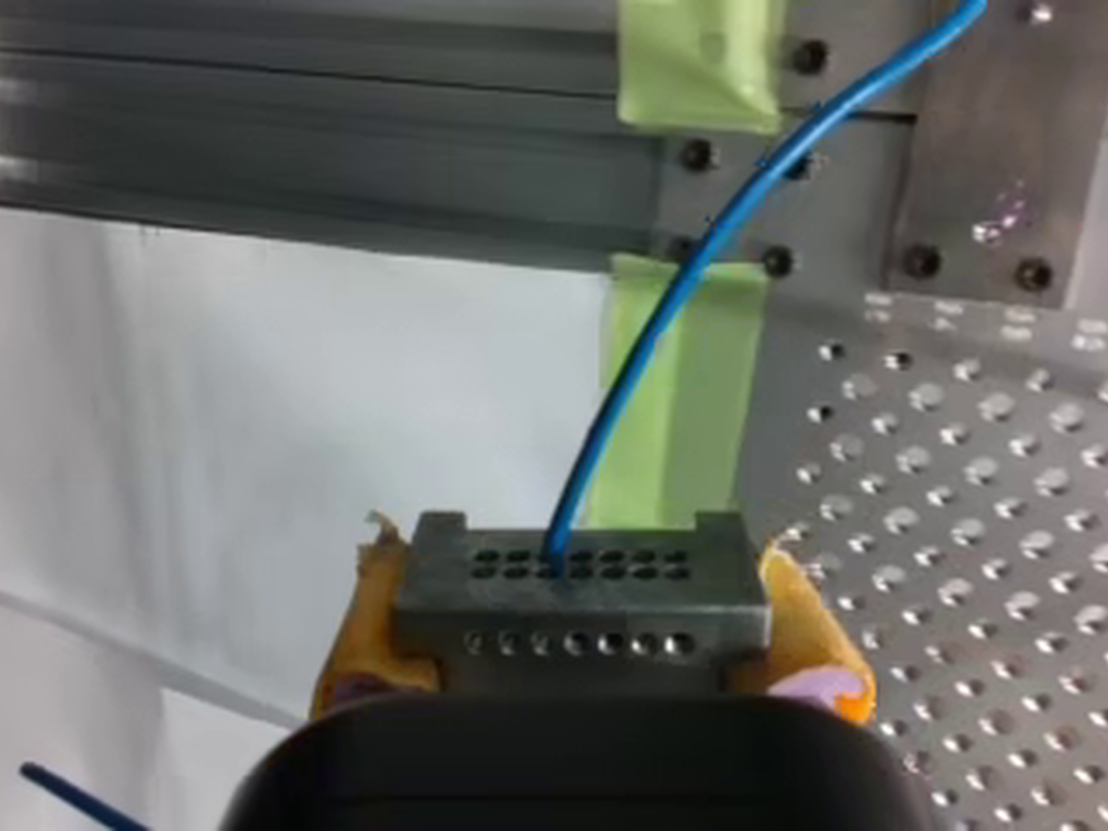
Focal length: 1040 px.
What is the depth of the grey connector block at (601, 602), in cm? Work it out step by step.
Real size ≈ 4.4 cm
Edges: (396, 602), (766, 602)
Size in the image = 766 − 396 = 370 px
Depth = focal length × real size ÷ size in the image = 1040 × 4.4 ÷ 370 = 12.4 cm
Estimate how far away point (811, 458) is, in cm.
33.7
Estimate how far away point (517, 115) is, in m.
0.349
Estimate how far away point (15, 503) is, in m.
0.462
